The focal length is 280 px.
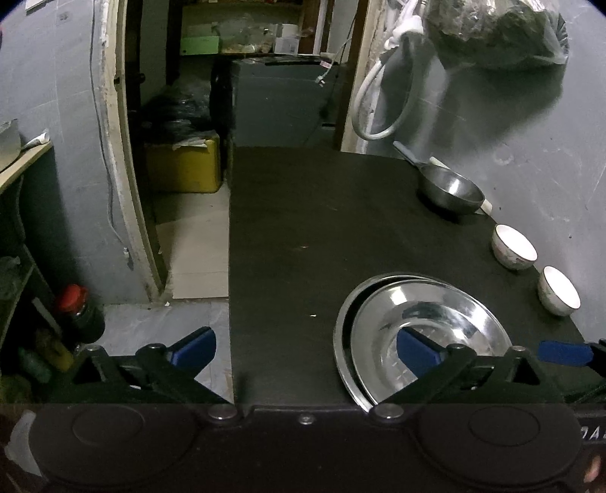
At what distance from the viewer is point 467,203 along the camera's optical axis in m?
0.397

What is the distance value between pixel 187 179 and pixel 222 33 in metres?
1.008

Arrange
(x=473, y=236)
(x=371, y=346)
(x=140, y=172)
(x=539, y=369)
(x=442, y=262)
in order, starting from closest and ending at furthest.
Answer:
(x=539, y=369) → (x=371, y=346) → (x=442, y=262) → (x=473, y=236) → (x=140, y=172)

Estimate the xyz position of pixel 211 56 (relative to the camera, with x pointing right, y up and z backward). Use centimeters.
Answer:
(-62.4, 126.4, -139.2)

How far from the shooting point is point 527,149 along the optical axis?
0.365 metres

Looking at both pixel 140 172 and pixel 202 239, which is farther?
pixel 202 239

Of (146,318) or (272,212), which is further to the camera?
(146,318)

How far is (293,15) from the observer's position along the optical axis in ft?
4.408

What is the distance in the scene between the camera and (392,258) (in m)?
0.341

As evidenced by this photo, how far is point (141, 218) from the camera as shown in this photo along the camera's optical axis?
2.808 feet

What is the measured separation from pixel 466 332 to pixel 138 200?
0.956 meters

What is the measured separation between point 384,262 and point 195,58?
1.832 m

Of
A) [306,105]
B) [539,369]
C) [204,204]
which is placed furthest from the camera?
[204,204]

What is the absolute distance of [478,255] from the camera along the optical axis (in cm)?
38.1

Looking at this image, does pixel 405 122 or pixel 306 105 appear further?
pixel 306 105

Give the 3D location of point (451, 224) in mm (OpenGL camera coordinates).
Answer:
(239, 53, -435)

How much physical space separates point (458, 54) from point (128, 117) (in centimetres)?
84.6

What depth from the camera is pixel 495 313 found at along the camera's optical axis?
29.5 cm

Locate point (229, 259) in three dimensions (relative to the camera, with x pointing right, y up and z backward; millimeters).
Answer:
(-86, -4, -298)

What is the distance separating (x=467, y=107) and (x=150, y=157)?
5.334ft

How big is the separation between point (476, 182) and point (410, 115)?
1.053ft

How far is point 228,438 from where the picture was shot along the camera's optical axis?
1.84 inches

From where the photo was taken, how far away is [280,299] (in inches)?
10.58
